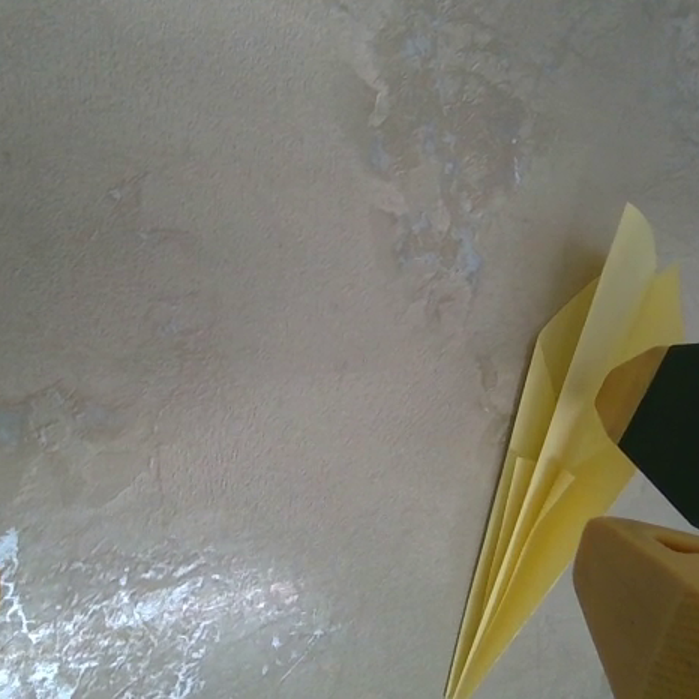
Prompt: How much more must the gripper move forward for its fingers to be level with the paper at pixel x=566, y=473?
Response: 118 mm.

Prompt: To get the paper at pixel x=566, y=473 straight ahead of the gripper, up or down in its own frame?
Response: Down.

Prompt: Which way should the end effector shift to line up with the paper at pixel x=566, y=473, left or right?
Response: Right.

